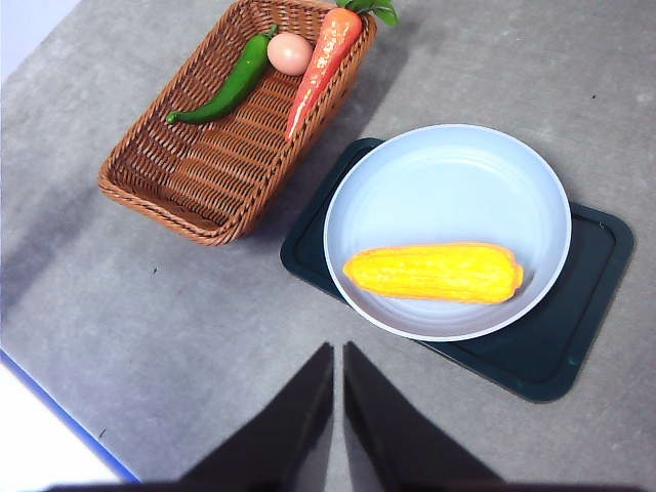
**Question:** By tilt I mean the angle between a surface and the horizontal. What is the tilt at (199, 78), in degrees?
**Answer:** 70

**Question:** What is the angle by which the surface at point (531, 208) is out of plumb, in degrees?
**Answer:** 59

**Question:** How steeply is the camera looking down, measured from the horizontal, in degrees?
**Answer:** 59

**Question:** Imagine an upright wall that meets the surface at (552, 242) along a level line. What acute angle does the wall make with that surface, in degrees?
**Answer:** 41

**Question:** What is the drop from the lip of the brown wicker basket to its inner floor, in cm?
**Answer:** 5.4

